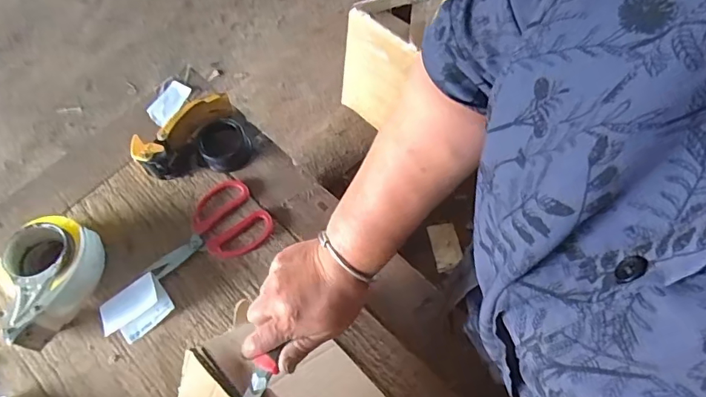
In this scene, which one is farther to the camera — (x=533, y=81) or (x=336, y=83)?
(x=336, y=83)

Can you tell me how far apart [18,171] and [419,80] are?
58.12 inches

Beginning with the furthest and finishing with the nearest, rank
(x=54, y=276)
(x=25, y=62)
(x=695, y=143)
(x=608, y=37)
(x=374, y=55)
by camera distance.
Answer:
1. (x=25, y=62)
2. (x=374, y=55)
3. (x=54, y=276)
4. (x=608, y=37)
5. (x=695, y=143)

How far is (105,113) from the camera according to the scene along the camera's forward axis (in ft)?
5.036

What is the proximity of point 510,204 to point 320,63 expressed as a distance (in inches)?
58.26

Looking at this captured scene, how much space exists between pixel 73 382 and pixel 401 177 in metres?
0.522

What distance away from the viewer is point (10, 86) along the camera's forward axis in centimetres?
144.8

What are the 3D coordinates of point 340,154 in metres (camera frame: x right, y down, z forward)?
(-0.037, -0.130, 1.420)

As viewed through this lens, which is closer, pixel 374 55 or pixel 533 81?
pixel 533 81

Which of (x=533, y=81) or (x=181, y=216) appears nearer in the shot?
(x=533, y=81)

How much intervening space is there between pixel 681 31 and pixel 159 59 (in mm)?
1665

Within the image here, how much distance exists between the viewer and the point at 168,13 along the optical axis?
1.576m

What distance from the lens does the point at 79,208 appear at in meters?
0.703

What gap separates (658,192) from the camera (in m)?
0.195

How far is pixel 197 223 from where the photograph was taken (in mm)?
698

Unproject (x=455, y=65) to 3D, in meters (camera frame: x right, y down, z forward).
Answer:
(0.078, -0.101, 0.361)

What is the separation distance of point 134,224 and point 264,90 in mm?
1010

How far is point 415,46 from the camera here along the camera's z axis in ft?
3.669

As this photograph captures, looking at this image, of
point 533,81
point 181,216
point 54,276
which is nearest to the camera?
point 533,81

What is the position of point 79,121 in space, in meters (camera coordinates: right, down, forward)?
(-0.856, -0.242, 1.506)

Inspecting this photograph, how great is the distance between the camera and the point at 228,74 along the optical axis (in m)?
1.590

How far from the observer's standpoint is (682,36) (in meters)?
0.157

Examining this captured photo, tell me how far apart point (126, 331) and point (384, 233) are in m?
0.424
